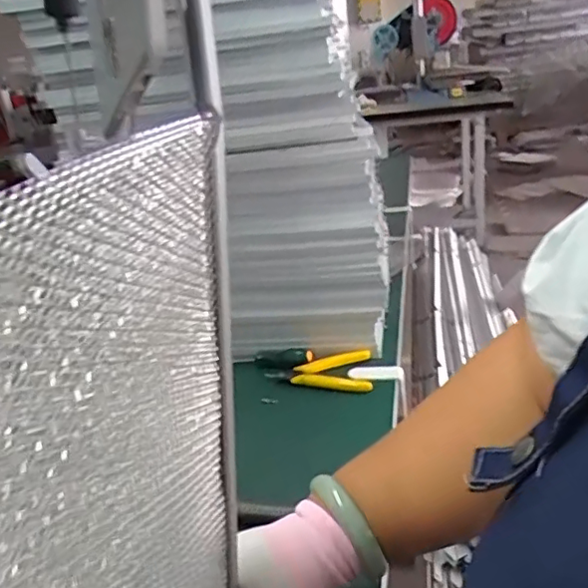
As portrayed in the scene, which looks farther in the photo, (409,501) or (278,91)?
(278,91)

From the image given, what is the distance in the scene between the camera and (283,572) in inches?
14.13

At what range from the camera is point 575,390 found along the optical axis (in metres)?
0.236

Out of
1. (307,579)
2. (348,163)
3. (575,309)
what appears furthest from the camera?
(348,163)

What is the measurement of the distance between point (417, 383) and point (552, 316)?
2.156ft

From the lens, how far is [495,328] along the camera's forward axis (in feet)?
3.849

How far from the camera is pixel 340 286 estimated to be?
71.4cm

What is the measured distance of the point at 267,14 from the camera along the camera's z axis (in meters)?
0.683

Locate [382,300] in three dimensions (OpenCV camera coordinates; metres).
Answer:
(0.103, 0.008, 0.710)

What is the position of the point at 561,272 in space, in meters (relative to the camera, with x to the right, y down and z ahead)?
(0.131, -0.011, 0.297)

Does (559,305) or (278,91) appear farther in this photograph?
(278,91)

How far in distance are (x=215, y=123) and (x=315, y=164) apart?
1.520ft

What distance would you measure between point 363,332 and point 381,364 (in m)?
0.043

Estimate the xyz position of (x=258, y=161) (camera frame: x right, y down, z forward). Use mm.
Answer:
(-39, -146, 669)

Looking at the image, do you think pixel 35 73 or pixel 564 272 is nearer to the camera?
pixel 564 272

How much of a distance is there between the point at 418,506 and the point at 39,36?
2.091 ft

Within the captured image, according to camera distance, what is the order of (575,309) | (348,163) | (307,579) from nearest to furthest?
(575,309) < (307,579) < (348,163)

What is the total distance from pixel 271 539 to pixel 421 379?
61.4 centimetres

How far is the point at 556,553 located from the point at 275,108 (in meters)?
0.563

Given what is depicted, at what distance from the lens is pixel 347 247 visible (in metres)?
0.698

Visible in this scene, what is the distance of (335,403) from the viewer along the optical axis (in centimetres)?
66.6

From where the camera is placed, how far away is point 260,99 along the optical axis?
68.7 cm

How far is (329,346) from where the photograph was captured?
73.4cm
